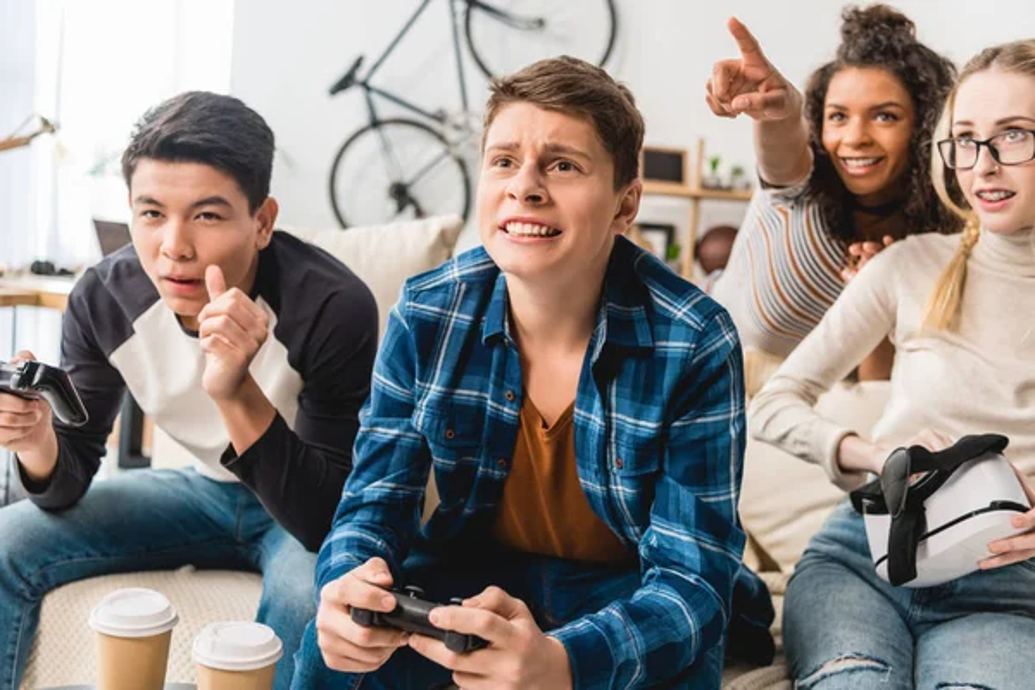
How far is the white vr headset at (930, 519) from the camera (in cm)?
121.0
